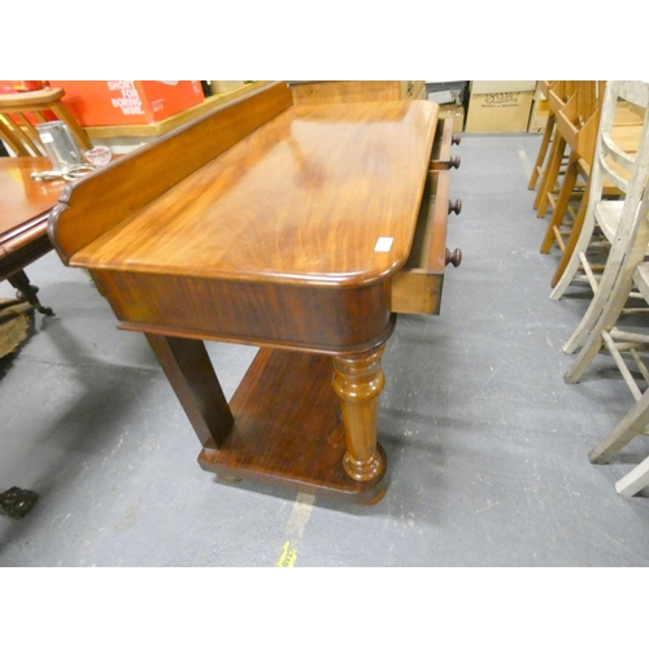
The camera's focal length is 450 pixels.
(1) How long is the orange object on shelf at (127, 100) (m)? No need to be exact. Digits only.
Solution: 0.5
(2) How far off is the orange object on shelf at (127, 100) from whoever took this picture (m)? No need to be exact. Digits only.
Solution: 1.5
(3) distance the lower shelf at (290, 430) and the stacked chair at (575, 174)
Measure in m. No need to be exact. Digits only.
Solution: 1.3
